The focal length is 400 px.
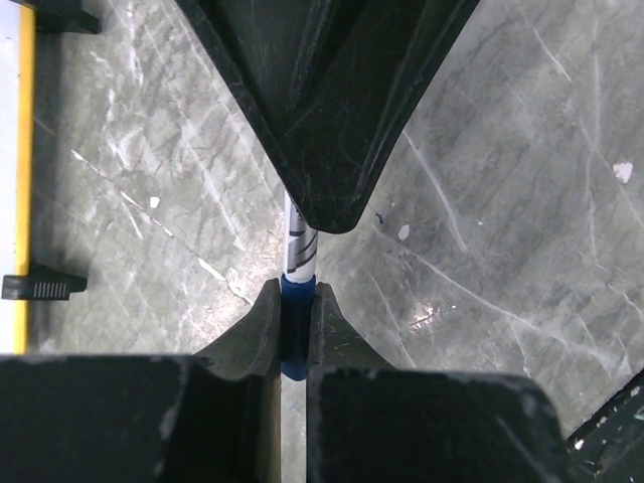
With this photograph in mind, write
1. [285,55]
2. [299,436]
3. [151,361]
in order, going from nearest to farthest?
[151,361], [299,436], [285,55]

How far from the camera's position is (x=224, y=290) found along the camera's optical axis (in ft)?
0.739

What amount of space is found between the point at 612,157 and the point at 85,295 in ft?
0.980

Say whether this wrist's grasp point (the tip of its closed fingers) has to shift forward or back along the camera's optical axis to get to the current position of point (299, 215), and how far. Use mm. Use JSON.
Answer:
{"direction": "back", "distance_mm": 42}

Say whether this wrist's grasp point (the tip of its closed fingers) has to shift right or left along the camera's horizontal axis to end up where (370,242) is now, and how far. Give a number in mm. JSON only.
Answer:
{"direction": "right", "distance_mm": 32}

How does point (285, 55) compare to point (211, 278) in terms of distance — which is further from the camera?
point (211, 278)

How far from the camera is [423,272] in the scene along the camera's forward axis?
0.206m

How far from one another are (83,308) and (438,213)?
0.718 feet

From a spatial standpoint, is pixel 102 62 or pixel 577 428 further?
pixel 102 62

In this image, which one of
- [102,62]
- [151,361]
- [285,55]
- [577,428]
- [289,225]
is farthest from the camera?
[102,62]

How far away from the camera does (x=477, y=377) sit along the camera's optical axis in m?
0.033

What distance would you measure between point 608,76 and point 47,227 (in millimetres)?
316

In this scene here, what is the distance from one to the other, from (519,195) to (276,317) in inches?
5.86

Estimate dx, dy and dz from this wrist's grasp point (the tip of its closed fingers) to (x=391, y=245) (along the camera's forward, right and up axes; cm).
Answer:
(5.8, 4.3, 1.7)

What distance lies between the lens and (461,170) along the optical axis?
197 millimetres

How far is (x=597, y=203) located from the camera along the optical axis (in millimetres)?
189

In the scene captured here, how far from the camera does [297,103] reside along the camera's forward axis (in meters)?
0.083

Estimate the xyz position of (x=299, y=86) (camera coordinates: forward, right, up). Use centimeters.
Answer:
(8.1, -0.4, 3.3)

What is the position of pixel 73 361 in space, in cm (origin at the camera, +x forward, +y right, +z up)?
(3.4, -2.2, -1.0)

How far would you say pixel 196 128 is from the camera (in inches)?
8.59

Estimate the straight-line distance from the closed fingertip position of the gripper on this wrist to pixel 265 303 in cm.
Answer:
3.7

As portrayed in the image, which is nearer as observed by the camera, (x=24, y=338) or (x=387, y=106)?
(x=387, y=106)

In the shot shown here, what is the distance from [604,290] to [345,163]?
0.172 m

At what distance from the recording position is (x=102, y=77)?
0.737ft

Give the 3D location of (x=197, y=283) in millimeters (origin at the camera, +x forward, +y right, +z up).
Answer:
(228, -71, -23)

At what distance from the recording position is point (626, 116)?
0.183m

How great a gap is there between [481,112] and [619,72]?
6.2 centimetres
